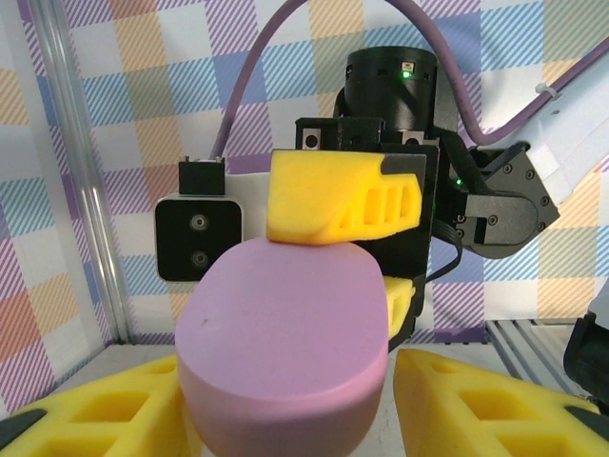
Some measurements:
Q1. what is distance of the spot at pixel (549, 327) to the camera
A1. 627 mm or so.

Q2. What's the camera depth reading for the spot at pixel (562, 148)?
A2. Depth: 243 mm.

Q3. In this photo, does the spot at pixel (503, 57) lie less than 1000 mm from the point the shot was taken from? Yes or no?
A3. Yes.

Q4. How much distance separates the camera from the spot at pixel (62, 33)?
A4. It's about 674 mm away.

